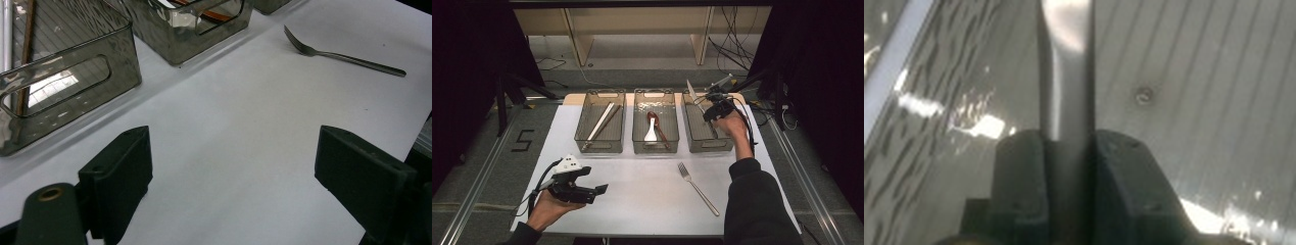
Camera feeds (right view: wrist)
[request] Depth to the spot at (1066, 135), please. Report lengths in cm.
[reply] Depth: 8.9cm.
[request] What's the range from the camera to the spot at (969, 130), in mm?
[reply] Depth: 212mm.
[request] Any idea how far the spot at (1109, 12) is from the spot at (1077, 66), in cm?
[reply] Straight line: 15.0cm.
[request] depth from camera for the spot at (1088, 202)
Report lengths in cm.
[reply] Somewhere near 9.2cm.
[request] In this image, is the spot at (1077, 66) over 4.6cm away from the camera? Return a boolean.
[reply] True
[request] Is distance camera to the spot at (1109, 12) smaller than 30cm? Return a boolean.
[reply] True
